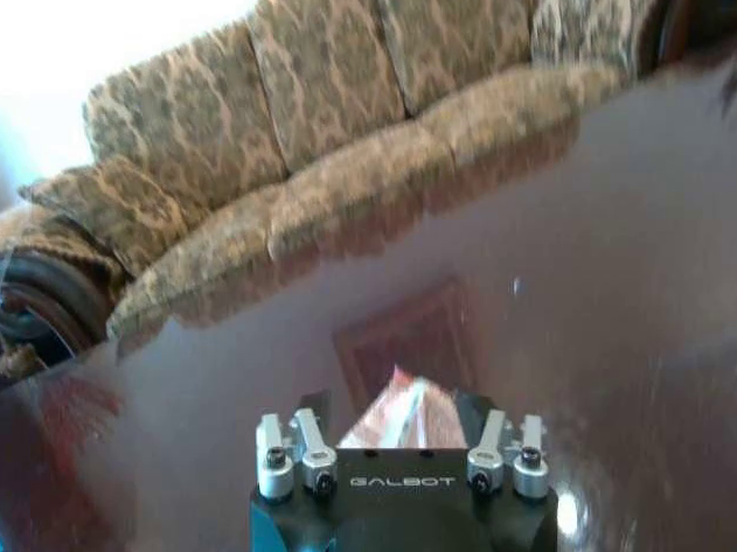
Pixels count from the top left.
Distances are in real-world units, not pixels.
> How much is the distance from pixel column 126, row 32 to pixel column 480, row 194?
Somewhere around 72.8 inches.
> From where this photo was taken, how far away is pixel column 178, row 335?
About 25.5 inches.
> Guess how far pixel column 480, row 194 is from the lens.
23.6 inches or so.
